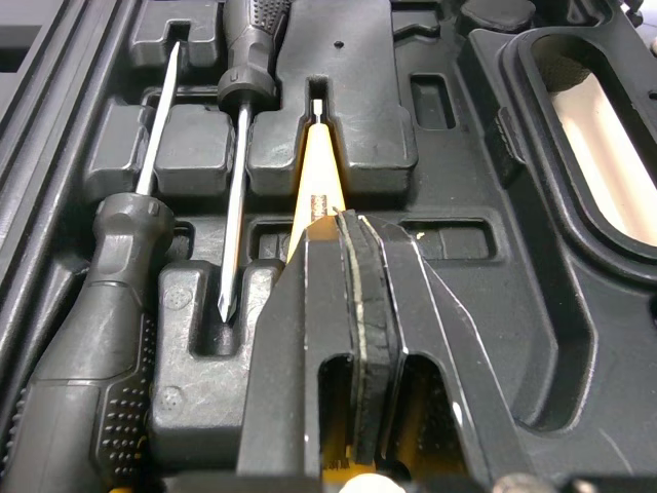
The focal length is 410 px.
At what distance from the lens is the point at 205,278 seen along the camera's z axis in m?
0.107

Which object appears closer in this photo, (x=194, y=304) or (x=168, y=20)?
(x=194, y=304)

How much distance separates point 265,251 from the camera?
128mm

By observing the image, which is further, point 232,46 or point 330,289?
point 232,46

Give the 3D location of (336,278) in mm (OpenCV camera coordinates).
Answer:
(1, 5, 67)

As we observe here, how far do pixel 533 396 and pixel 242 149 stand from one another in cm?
11.1

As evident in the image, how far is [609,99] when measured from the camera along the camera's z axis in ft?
0.458

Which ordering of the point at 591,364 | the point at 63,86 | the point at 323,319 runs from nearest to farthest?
the point at 323,319, the point at 591,364, the point at 63,86

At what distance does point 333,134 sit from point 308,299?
8.3cm

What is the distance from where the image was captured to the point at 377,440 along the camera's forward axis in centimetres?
6.5

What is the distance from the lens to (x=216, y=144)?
5.02 inches

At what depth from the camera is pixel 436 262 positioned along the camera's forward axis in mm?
125

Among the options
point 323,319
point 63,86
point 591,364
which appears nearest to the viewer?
point 323,319

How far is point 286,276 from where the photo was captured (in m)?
0.073

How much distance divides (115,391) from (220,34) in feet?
0.448

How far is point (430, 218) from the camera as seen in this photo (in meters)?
0.131

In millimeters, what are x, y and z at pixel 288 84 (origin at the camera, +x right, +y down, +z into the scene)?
(-14, -57, 142)

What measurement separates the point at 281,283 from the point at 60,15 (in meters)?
0.146

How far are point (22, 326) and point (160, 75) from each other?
10.6 centimetres

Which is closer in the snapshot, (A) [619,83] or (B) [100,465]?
(B) [100,465]

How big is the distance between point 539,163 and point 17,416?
14.8 centimetres

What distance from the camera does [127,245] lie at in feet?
0.348

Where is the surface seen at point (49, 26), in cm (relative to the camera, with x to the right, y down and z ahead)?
(-9.8, -7.7, 14.0)
